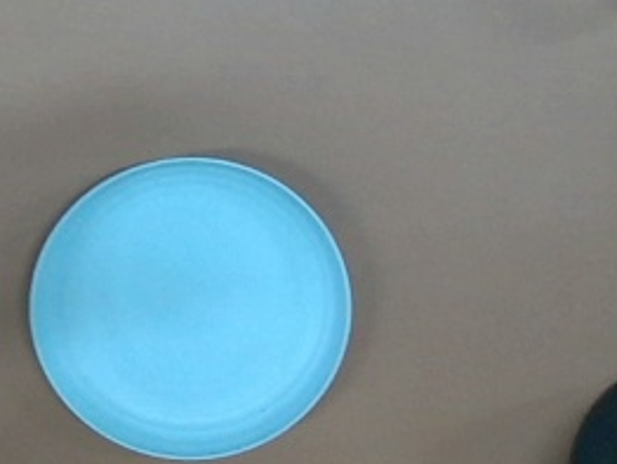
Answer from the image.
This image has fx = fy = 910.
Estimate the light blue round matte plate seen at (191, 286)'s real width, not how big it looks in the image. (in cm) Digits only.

20.2

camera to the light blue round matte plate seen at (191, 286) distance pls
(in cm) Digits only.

58.9

